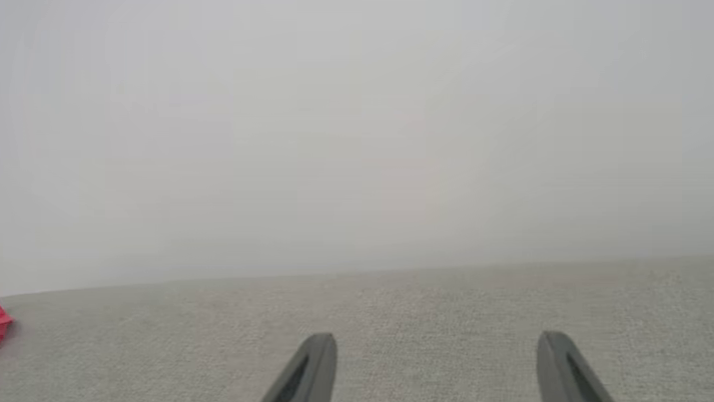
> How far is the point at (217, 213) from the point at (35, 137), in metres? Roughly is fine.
0.23
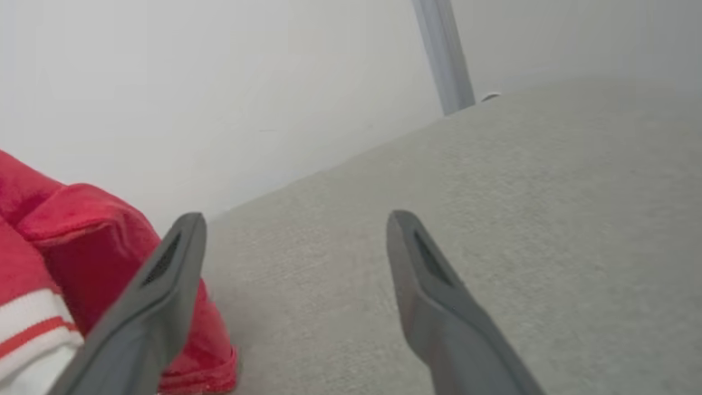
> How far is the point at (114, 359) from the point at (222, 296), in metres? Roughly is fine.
0.27
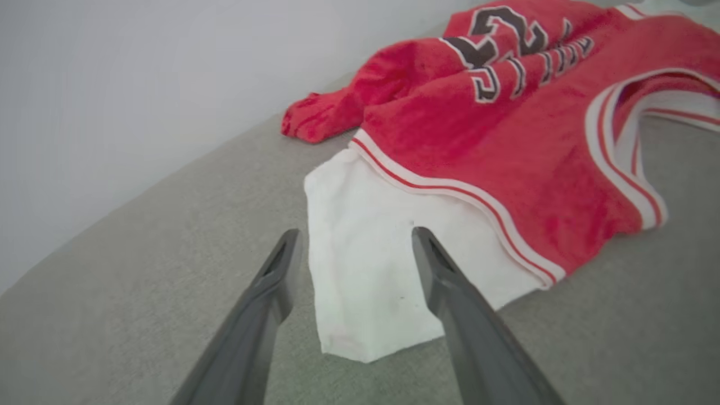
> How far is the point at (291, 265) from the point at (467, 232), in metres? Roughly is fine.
0.12
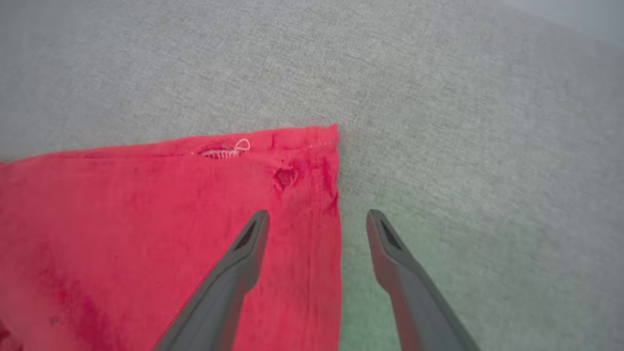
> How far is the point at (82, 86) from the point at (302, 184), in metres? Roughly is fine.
0.18
